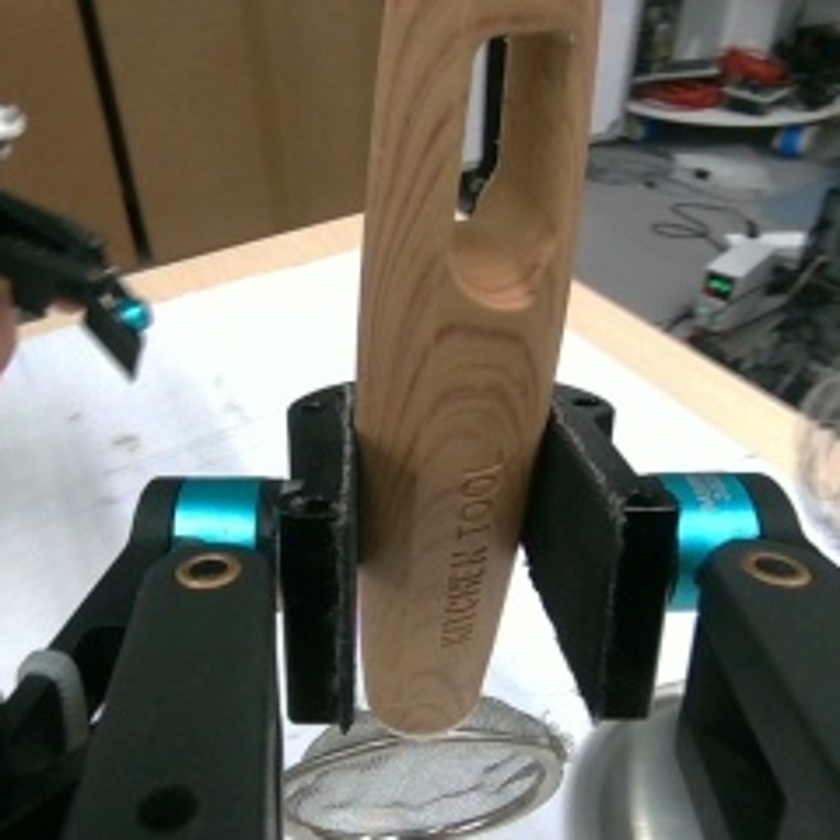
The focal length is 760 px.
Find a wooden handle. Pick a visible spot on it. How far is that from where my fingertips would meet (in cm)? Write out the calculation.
Where the fingertips would meet: pixel (425, 463), depth ≈ 11.2 cm
Wooden handle: pixel (463, 299), depth ≈ 7.9 cm
Forward = object depth - fingertip depth = 7.9 - 11.2 = -3.3 cm
Right of the fingertips ≈ 0.1 cm
Down from the fingertips ≈ -1.9 cm
Straight-line distance = √(forward² + right² + down²) = √((-3.3)² + 0.1² + (-1.9)²) = 3.8 cm
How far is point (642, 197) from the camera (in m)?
2.405
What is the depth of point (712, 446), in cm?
47.9
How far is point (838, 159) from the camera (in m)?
2.580
